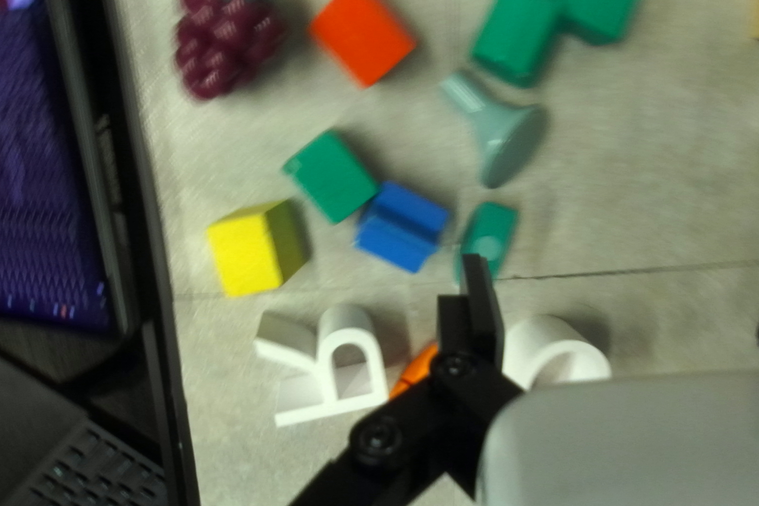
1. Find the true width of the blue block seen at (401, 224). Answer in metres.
0.043
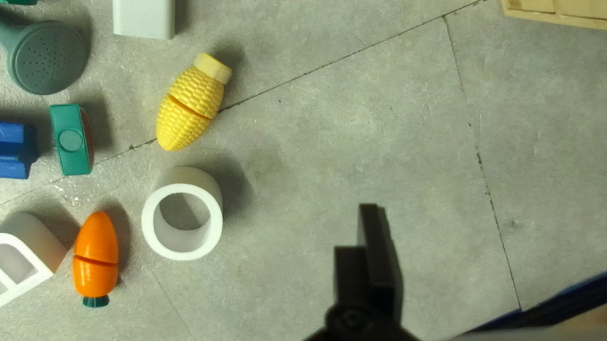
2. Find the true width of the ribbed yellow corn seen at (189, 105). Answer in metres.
0.035
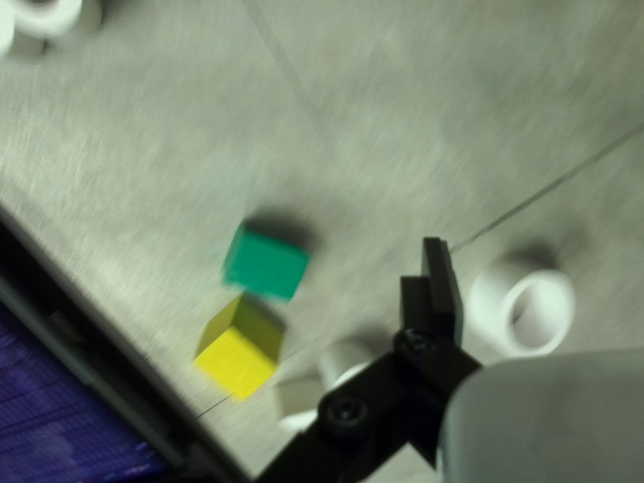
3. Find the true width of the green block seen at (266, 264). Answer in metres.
0.044
